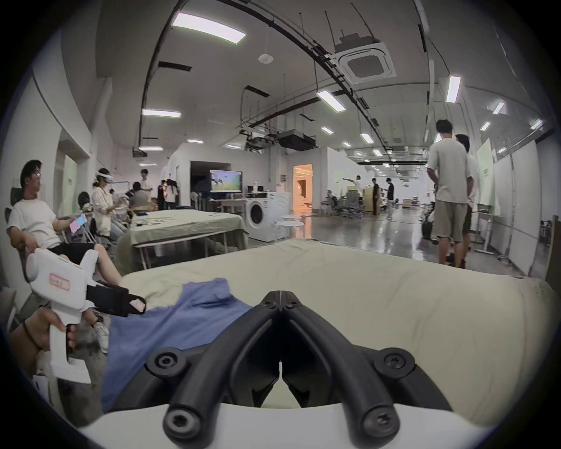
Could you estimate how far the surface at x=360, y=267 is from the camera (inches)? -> 26.1 in, roughly.
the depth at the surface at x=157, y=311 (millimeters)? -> I'd say 326 mm.
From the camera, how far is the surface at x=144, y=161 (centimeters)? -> That's 529.7 cm.
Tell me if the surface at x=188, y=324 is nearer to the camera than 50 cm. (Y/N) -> Y
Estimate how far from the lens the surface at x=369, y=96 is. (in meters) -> I'd say 4.045 m.
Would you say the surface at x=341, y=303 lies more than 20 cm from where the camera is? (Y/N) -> Y
